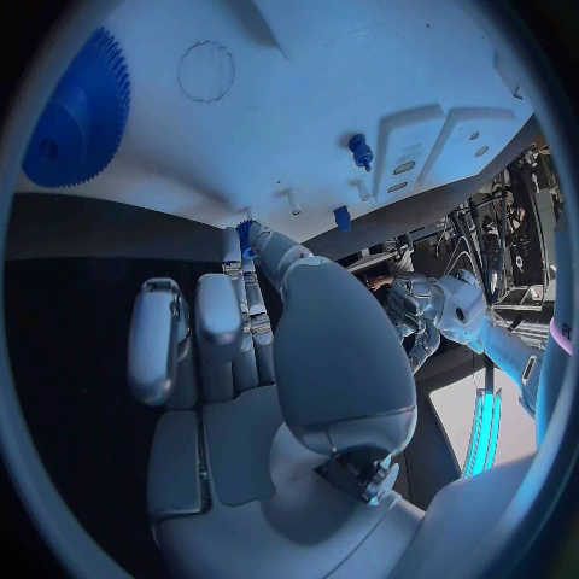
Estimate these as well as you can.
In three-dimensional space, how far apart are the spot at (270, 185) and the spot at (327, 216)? 11.5cm.
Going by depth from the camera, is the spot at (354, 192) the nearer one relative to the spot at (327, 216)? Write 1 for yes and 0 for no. 1
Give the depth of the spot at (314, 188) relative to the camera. 14.4cm.
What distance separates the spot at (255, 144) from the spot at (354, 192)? 13.0cm.
